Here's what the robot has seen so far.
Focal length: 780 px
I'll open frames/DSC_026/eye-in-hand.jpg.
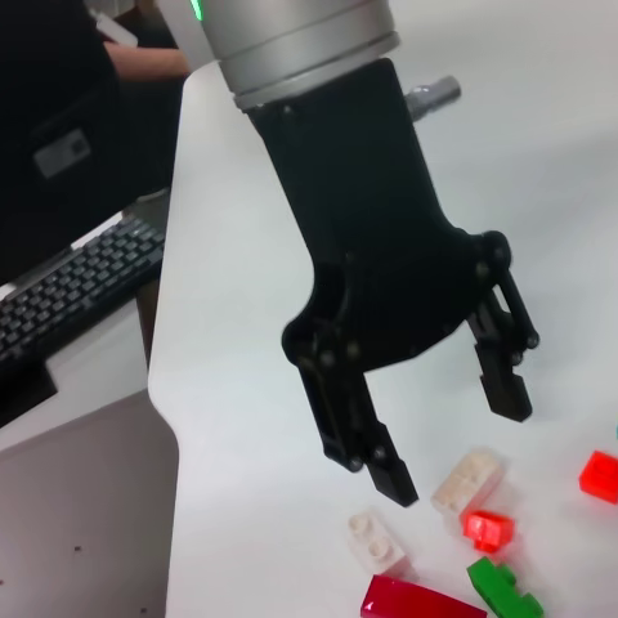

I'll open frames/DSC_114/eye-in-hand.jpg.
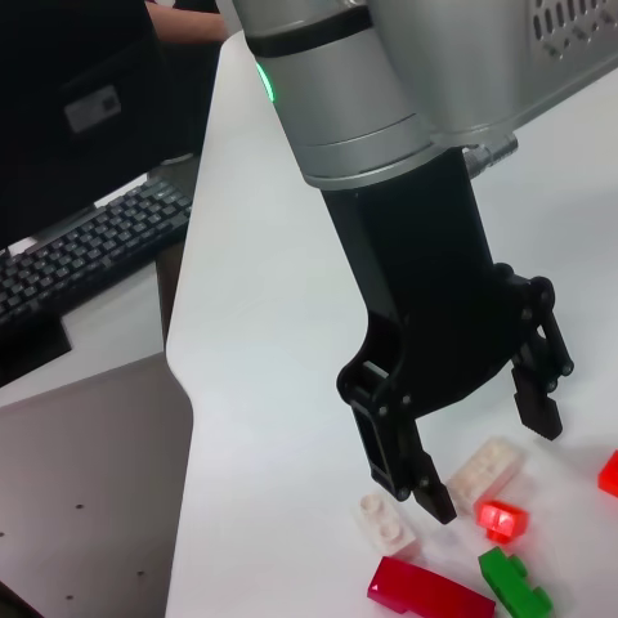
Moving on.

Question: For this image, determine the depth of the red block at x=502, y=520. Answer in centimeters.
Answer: Approx. 31.1 cm

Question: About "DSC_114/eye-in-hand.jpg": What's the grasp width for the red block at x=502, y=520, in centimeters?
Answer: Approx. 2.1 cm

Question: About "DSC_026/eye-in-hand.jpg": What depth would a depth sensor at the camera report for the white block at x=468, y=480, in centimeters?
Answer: Approx. 34.0 cm

